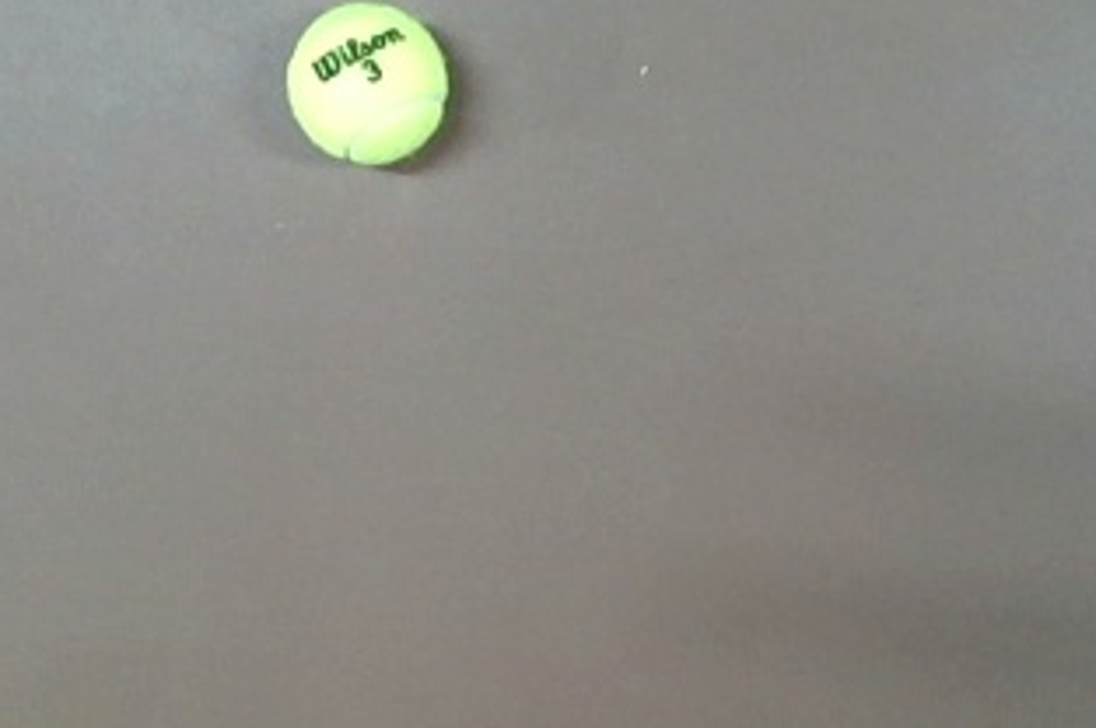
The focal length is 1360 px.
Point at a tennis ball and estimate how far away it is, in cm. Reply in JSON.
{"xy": [365, 78], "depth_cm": 56.4}
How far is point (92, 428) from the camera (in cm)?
66.1
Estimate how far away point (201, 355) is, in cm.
65.2
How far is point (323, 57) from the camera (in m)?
0.568
